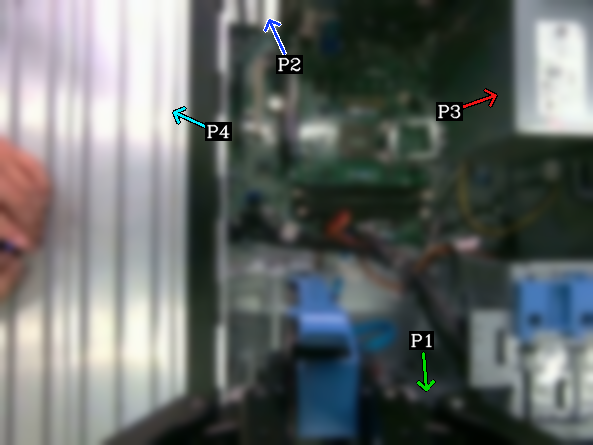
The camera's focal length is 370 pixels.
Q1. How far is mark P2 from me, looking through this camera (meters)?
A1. 0.406 meters

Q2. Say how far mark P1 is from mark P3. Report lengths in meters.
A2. 0.289 meters

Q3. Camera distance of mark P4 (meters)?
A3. 0.433 meters

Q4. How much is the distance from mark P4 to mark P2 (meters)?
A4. 0.150 meters

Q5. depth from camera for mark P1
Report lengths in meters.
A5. 0.370 meters

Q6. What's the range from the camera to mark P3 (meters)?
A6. 0.324 meters

